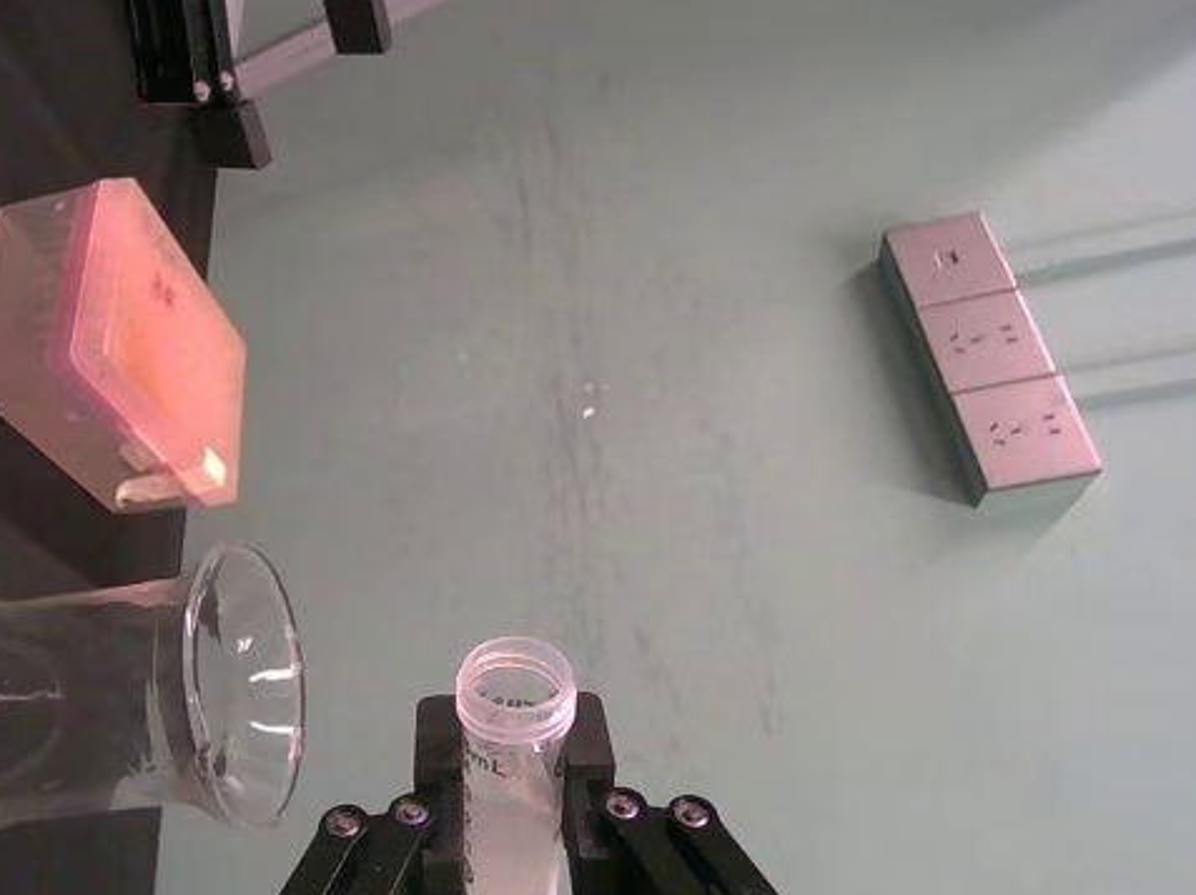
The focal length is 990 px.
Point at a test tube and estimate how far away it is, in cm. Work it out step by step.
Location: (515, 680)
Endpoints: (465, 780), (560, 780)
Size in pixels = 560 - 465 = 95 px
Real size ≈ 1.4 cm
Depth = focal length * real size / size in pixels = 990 * 1.4 / 95 = 14.6 cm
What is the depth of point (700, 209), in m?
0.964
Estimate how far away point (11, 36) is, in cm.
40.1
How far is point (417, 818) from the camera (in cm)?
13.7
